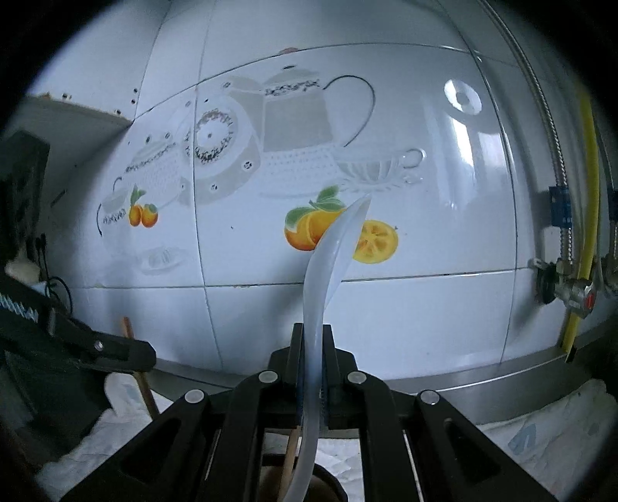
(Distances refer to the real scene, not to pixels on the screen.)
The straight-line distance between point x=391, y=90 and point x=206, y=180 is 0.207 metres.
The distance of point x=300, y=218 from point x=468, y=148 is about 0.177 metres.
Between point x=206, y=180 and point x=391, y=90, the lens is nearest to point x=391, y=90.
The camera's distance to point x=468, y=148 comes out to 0.166 metres.
Looking through the camera, point x=314, y=177 is about 0.199 metres away.
Of the pair point x=300, y=218 and point x=139, y=302, the one farther out is point x=139, y=302.
